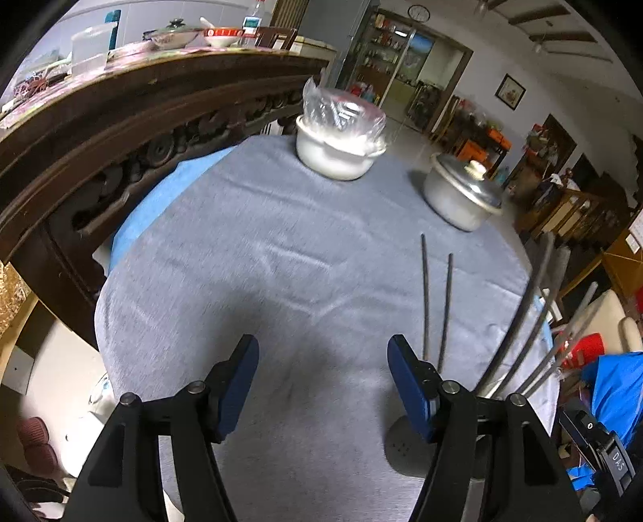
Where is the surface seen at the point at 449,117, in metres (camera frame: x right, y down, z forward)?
(2.189, -2.702, 3.137)

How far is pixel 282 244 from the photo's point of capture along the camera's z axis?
12.21 inches

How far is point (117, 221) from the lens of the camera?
0.250 m

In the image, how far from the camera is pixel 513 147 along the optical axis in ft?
9.846

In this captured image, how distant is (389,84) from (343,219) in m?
4.468

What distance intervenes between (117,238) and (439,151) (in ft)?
13.810

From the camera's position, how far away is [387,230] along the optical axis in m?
0.396

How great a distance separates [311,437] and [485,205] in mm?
499

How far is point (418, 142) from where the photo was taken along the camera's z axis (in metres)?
3.190

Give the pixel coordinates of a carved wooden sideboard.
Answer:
(101,133)

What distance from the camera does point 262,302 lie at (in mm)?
255

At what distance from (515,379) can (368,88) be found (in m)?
4.315

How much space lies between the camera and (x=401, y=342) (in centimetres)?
10.4

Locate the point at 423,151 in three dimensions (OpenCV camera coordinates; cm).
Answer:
(145.8, -176.4, 296.0)

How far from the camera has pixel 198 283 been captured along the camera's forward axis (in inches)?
9.57

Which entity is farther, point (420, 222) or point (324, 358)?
point (420, 222)

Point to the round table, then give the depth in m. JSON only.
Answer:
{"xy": [225, 241], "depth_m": 0.286}

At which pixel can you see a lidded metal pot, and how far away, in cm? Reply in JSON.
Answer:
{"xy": [462, 197], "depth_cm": 42.2}

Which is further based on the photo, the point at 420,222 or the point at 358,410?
the point at 420,222
